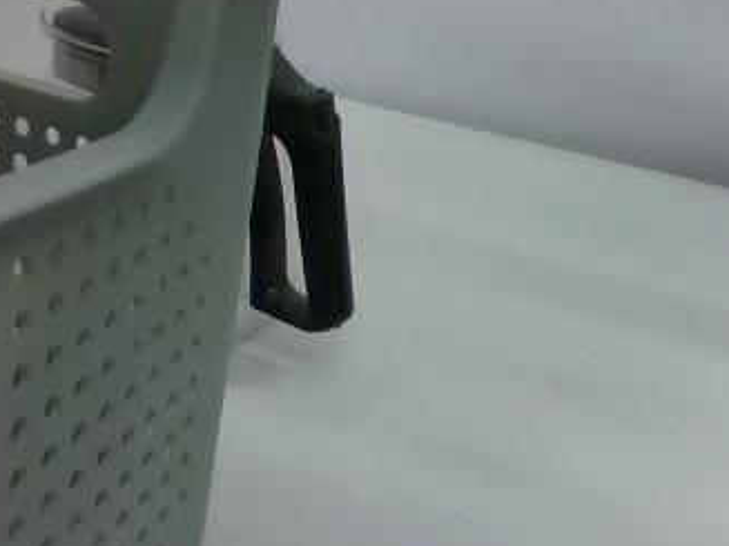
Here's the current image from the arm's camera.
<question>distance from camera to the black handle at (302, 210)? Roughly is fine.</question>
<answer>0.50 m or so.</answer>
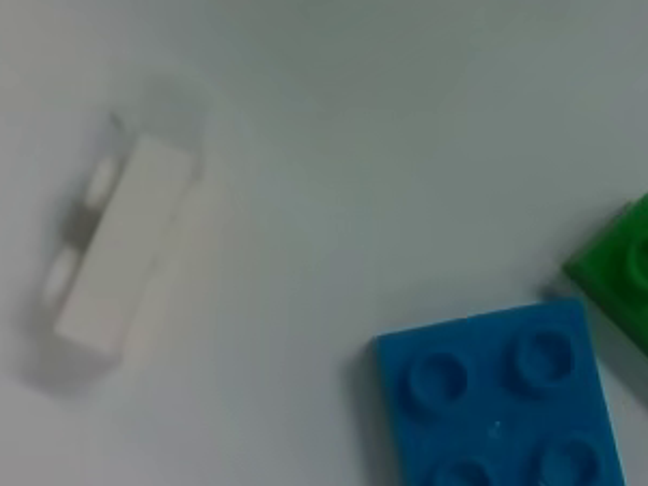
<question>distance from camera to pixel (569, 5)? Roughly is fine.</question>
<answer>0.21 m or so.</answer>
